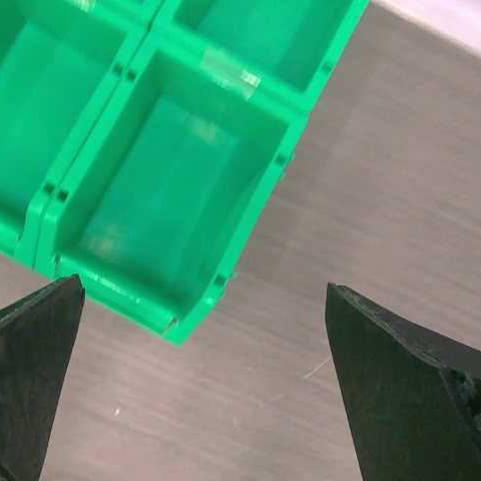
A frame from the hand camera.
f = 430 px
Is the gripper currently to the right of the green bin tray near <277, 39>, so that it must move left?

no

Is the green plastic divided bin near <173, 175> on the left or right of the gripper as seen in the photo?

left

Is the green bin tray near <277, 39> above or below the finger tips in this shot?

above

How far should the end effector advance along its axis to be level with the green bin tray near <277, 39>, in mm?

287 millimetres

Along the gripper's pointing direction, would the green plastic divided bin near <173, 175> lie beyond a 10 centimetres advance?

yes

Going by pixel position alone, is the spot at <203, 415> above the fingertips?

no

